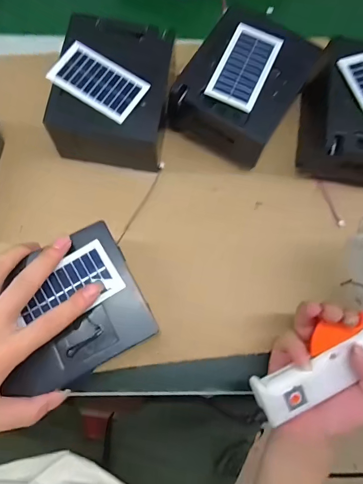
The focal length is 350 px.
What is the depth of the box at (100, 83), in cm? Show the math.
Endpoints: (119, 20), (98, 163)
Real span ≈ 16.2 cm
Span in the image = √((119 − 98)² + (163 − 20)²) = 145 px
Depth = focal length × real span ÷ span in the image = 350 × 16.2 ÷ 145 = 39.1 cm
